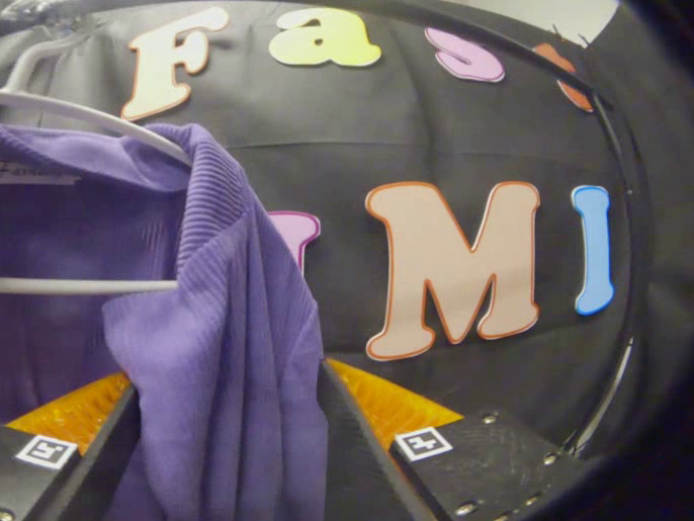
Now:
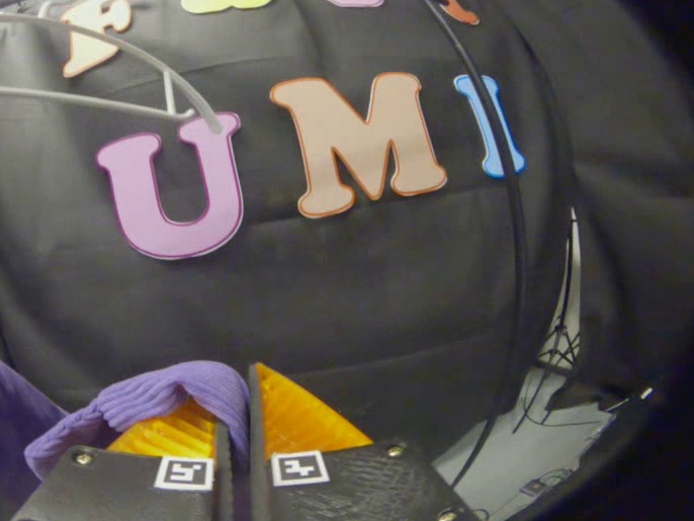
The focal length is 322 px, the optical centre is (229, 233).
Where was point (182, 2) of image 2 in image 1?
[271, 46]
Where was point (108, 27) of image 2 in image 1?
[179, 66]
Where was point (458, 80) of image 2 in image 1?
[577, 192]
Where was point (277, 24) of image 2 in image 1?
[383, 95]
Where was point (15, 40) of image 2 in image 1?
[80, 62]
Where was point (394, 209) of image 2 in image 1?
[469, 351]
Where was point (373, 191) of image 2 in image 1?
[456, 334]
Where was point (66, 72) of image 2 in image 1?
[125, 114]
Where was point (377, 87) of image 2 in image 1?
[493, 202]
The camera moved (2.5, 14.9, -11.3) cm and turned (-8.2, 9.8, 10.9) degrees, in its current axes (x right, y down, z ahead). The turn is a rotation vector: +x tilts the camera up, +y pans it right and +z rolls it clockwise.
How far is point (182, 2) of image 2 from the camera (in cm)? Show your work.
Match in image 1: (271, 46)
Lens distortion: too large to triangulate
Depth by eye ≈ 62.7 cm
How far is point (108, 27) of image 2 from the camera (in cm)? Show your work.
Match in image 1: (179, 66)
Lens distortion: too large to triangulate
Depth by eye ≈ 63.1 cm
